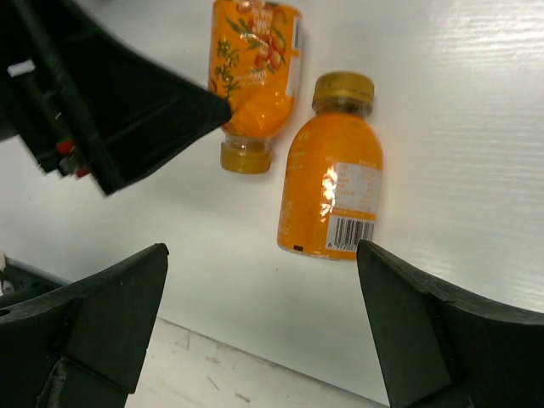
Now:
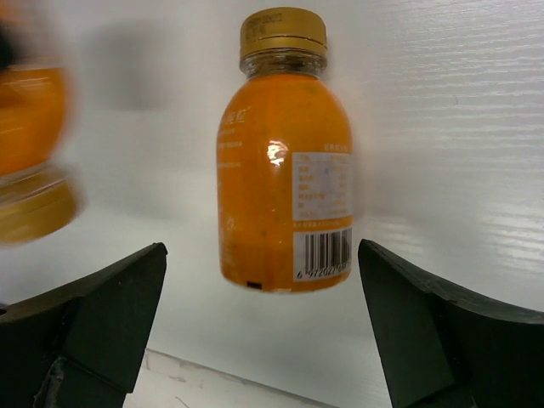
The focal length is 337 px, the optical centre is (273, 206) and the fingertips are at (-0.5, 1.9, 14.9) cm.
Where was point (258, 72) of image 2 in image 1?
[323, 111]
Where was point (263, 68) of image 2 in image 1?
[327, 108]
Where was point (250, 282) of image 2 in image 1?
[295, 246]
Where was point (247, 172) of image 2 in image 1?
[305, 172]
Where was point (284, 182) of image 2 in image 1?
[328, 180]
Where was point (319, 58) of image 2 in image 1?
[366, 105]
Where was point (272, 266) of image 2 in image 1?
[312, 236]
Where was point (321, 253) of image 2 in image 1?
[347, 233]
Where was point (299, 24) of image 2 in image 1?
[355, 82]
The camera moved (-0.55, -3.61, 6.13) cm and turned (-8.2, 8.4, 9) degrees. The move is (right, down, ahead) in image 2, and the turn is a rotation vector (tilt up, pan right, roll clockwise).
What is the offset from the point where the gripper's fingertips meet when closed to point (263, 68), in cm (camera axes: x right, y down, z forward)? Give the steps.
Same point in image 1: (327, 108)
Lens distortion: small, but the shift is too small to rely on once the turn is undone
Depth ≈ 14.5 cm
Right of the camera = (x − centre x) × depth / focal length = (263 − 273) × 14.5 / 337 = -0.4 cm
Down from the camera = (y − centre y) × depth / focal length = (68 − 206) × 14.5 / 337 = -5.9 cm
From the fingertips = (right, down, depth) − fingertips = (-0.4, -5.9, 14.5) − (-0.5, 1.9, 14.9) = (0.1, -7.8, -0.4) cm
If I closed now, would that point be between the fingertips? no
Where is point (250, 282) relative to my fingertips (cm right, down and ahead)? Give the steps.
Same point in image 1: (295, 246)
Lens distortion: small
With the camera's turn undone = (295, 246) rotated by (8.2, -8.4, -9) degrees = (248, 198)
Parallax in y = 198 − 282 = -84 px
Pixels from centre = 198 − 206 = -8 px
Depth = (focal length × move down − pixels from centre × move ahead) / parallax = (337 × (-3.61) − (-8) × 6.13) / (-84) = (-1216.57 − (-49.04)) / (-84) = -1167.53 / (-84) = 13.9 cm
Right of the camera = (x − centre x) × depth / focal length = (250 − 273) × 13.9 / 337 = -0.9 cm
Down from the camera = (y − centre y) × depth / focal length = (282 − 206) × 13.9 / 337 = 3.1 cm
From the fingertips = (right, down, depth) − fingertips = (-0.9, 3.1, 13.9) − (-0.5, 1.9, 14.9) = (-0.4, 1.2, -1.0) cm
If I closed now, would that point be between the fingertips? yes
